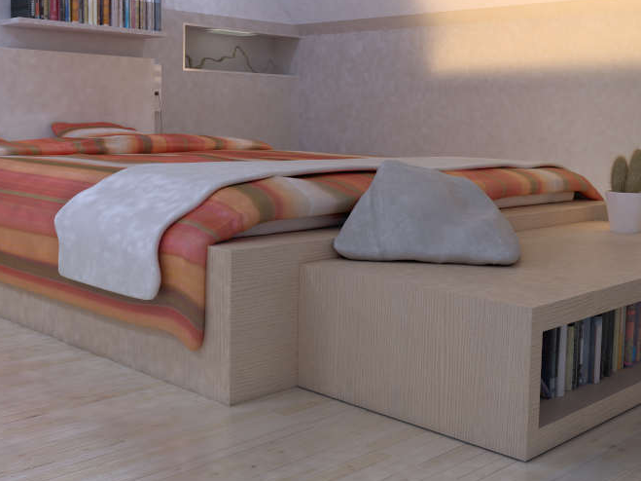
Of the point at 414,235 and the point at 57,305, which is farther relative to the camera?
the point at 57,305

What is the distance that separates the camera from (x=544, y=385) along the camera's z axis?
1.87 meters

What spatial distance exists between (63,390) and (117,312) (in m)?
0.25

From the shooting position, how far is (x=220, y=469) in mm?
1637

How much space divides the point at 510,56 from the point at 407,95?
0.79m

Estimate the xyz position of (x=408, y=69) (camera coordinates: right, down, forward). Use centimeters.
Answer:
(56, -109, 545)

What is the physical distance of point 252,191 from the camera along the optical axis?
7.03ft

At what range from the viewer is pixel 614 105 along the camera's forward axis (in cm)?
450

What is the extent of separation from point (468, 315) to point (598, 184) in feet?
10.3

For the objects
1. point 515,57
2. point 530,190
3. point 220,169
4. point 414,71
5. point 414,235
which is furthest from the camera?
point 414,71

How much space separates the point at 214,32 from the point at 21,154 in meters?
2.53

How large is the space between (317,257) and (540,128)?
3.04 m

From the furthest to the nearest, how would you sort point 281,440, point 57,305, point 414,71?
point 414,71
point 57,305
point 281,440

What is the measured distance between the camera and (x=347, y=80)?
583 centimetres

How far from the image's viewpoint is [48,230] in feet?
8.05

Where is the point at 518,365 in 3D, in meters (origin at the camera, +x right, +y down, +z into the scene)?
(0.38, 0.24, 1.68)

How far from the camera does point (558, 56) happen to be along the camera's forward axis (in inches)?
185

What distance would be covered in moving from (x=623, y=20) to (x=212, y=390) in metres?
3.36

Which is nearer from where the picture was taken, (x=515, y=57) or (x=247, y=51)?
(x=515, y=57)

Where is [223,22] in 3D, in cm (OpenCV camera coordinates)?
(-64, -143, 561)

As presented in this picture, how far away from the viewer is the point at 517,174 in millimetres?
2995

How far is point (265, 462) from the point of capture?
168 centimetres

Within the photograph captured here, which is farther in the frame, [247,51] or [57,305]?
[247,51]
